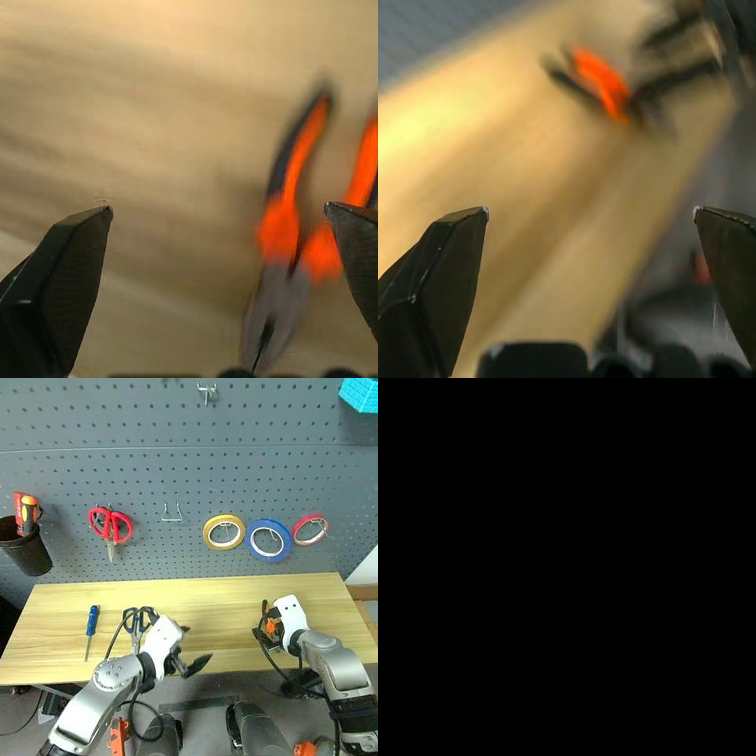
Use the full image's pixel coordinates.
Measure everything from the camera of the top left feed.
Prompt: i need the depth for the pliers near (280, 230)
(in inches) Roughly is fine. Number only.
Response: 6

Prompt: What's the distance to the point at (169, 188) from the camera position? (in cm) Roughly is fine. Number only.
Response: 17

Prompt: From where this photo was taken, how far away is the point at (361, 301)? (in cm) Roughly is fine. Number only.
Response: 8

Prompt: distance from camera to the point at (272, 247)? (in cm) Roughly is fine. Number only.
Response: 15

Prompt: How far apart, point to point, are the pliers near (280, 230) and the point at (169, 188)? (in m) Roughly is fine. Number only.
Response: 0.06

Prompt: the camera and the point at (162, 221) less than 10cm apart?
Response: Nope.

